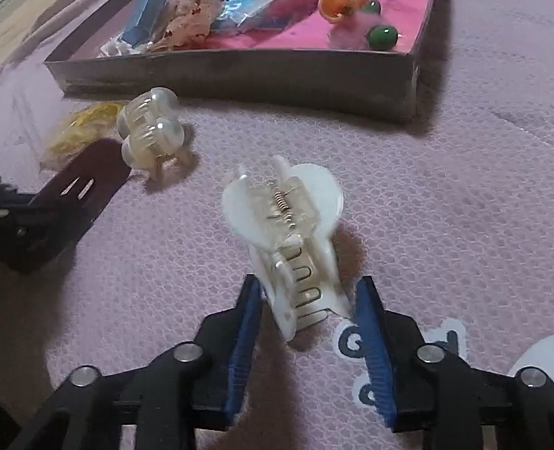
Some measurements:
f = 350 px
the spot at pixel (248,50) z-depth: 0.151m.
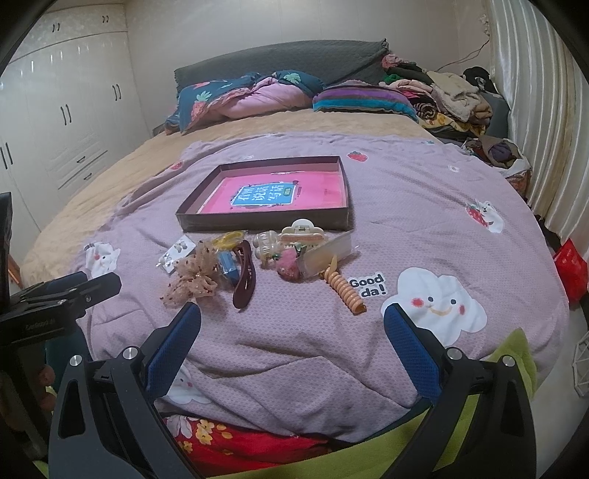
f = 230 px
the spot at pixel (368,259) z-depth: 0.292m.
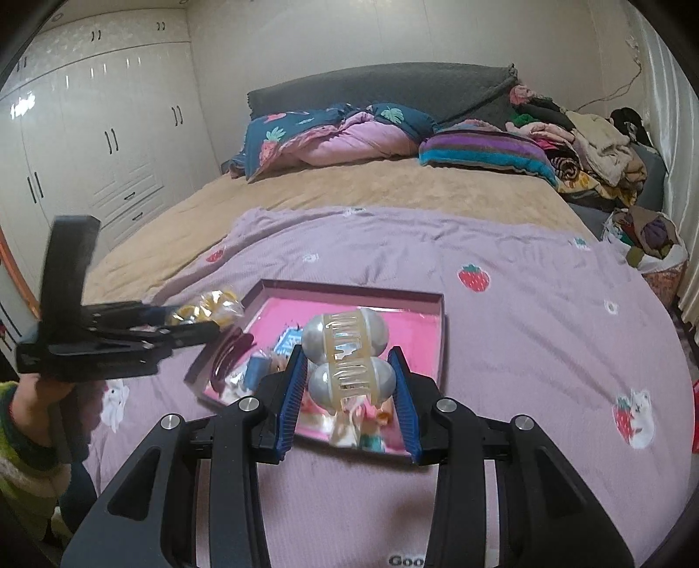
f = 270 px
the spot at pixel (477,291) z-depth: 0.392m.
